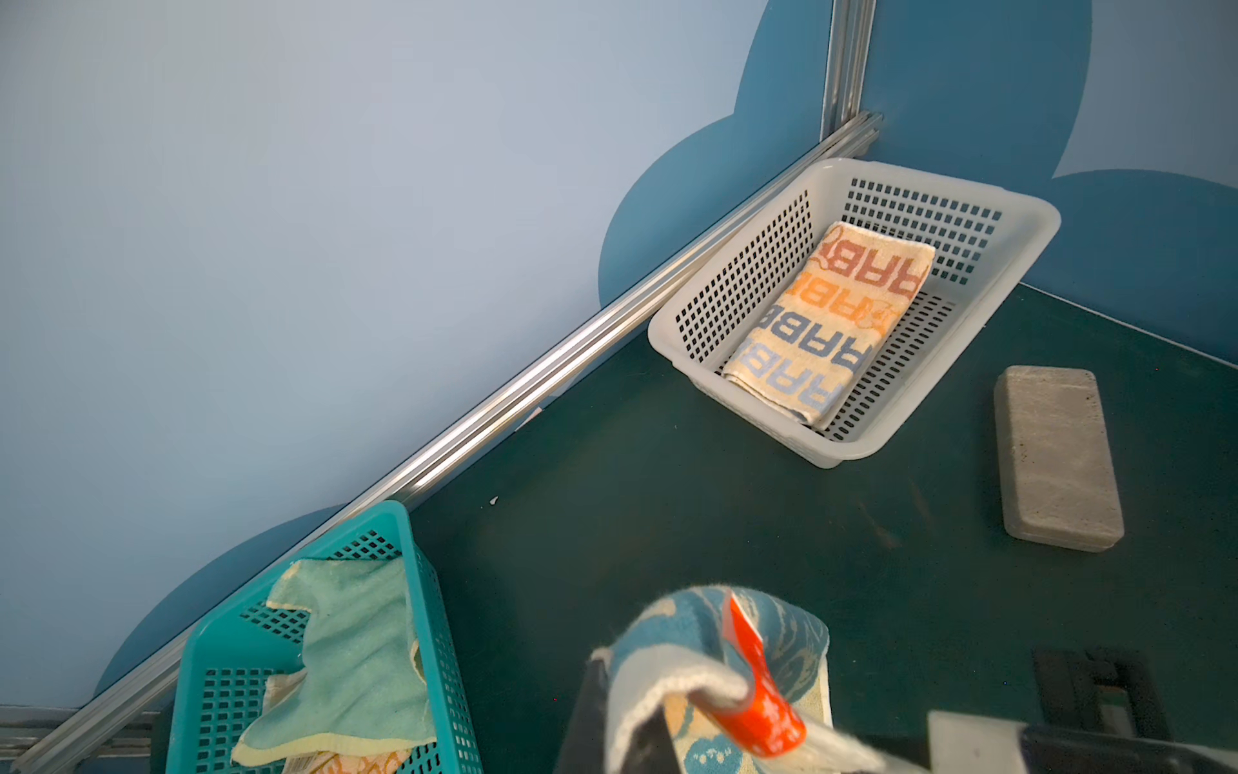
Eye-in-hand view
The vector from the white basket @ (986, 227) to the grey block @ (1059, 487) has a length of 26.0 cm.
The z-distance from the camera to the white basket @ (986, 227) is 45.5 cm.
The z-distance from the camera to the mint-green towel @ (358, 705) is 41.8 cm.
